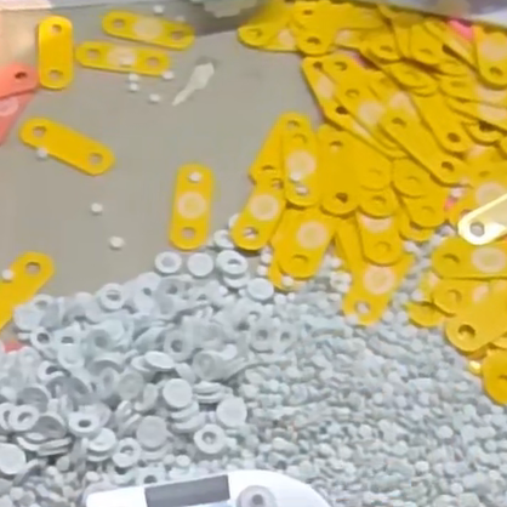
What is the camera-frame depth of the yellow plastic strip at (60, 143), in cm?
50.7
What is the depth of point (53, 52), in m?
0.538
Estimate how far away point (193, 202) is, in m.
0.486
